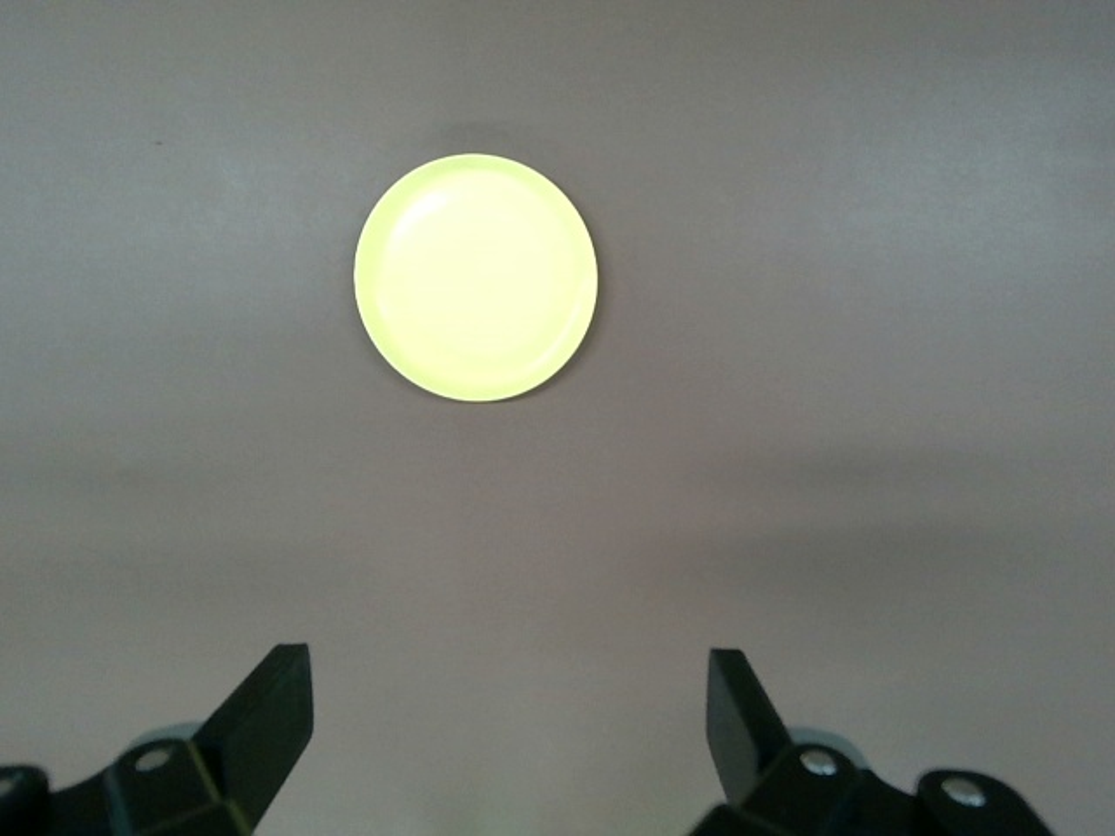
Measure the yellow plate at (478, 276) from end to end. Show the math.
Physical size ≈ 18.6 cm
Edges: (476, 154), (476, 401)
Apparent size = 401 - 154 = 247 px
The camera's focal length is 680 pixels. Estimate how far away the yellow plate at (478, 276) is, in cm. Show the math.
Depth = focal length · physical size / apparent size = 680 · 18.6 / 247 = 51.2 cm
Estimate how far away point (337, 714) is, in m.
0.592
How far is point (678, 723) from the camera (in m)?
0.590
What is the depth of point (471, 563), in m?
0.567
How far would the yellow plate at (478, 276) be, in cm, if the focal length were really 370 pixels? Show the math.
Depth = focal length · physical size / apparent size = 370 · 18.6 / 247 = 27.9 cm
